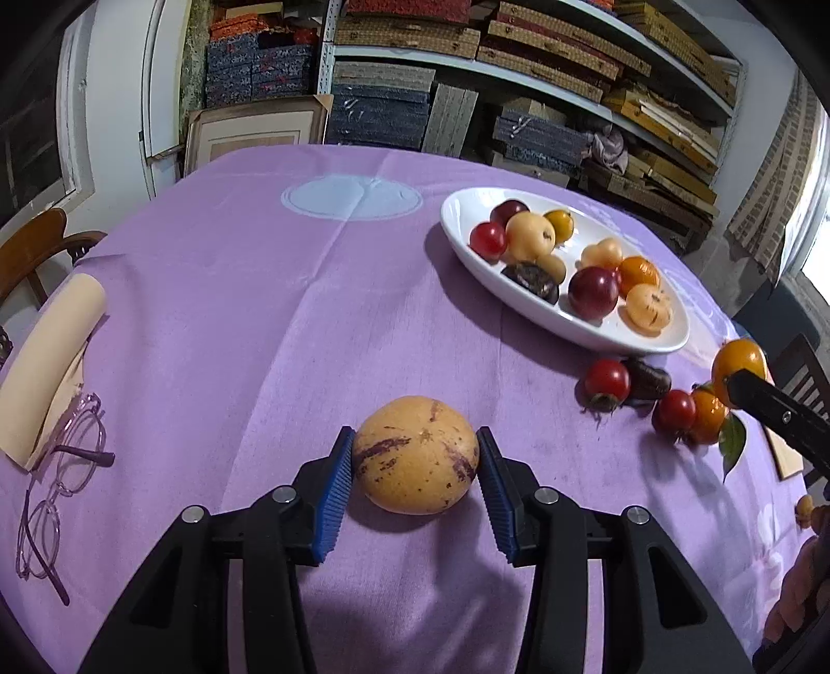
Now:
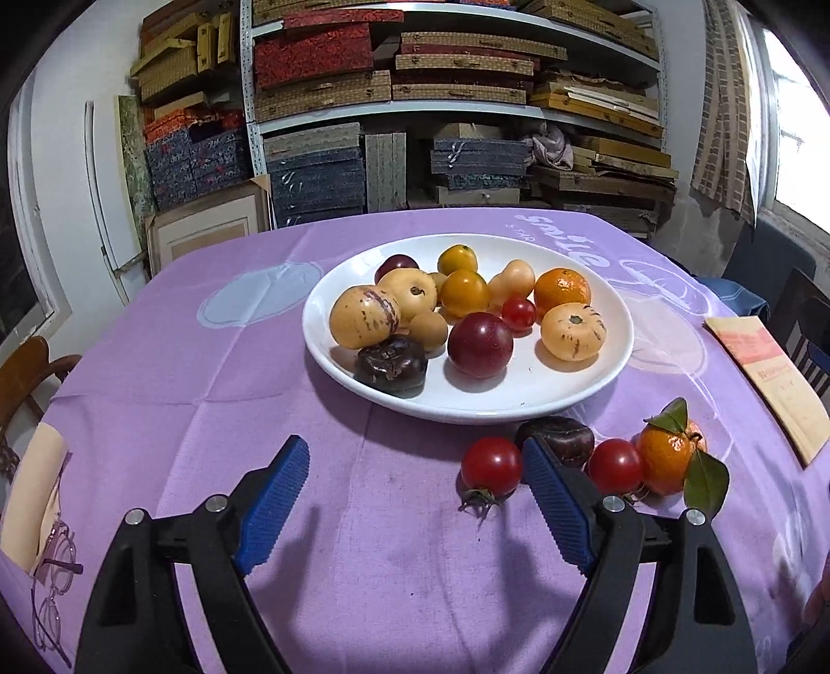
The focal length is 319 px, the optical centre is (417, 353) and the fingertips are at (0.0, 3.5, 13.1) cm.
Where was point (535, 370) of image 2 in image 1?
[620, 326]
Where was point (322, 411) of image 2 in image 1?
[456, 312]
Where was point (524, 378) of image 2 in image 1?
[615, 329]
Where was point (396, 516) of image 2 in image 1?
[536, 411]
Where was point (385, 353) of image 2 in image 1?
[529, 274]
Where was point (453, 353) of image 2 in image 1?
[575, 292]
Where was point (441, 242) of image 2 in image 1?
[541, 203]
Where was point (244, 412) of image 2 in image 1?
[364, 298]
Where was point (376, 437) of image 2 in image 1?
[510, 343]
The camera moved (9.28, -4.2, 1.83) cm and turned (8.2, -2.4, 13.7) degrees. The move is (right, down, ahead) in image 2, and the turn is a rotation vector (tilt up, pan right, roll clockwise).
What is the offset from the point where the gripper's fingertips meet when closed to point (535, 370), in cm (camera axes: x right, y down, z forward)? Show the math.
Match in image 1: (620, 326)
Lens distortion: too large to triangulate
Estimated depth ~ 20.4 cm
Right of the camera ~ 7.9 cm
Down from the camera ~ 1.1 cm
Offset = (right, down, depth) - fingertips = (7.9, 1.1, 20.4) - (0.0, 3.5, 13.1) = (7.9, -2.4, 7.3) cm
If I closed now, would that point be between the fingertips? no
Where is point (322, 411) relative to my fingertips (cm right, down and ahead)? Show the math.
Match in image 1: (456, 312)
Lens distortion: small
With the camera's turn undone = (456, 312) rotated by (-8.2, 2.4, -13.7) degrees = (464, 348)
Parallax in x = 464 - 322 = 142 px
Pixels from centre = 464 - 417 = 47 px
Depth = (focal length * move right - pixels from centre * move ahead) / parallax = (319 * 9.28 - 47 * 1.83) / 142 = (2960.32 - 86.01) / 142 = 2874.31 / 142 = 20.2 cm
Right of the camera ~ -6.2 cm
Down from the camera ~ 3.8 cm
Offset = (right, down, depth) - fingertips = (-6.2, 3.8, 20.2) - (0.0, 3.5, 13.1) = (-6.2, 0.3, 7.1) cm
If I closed now, would that point be between the fingertips? no
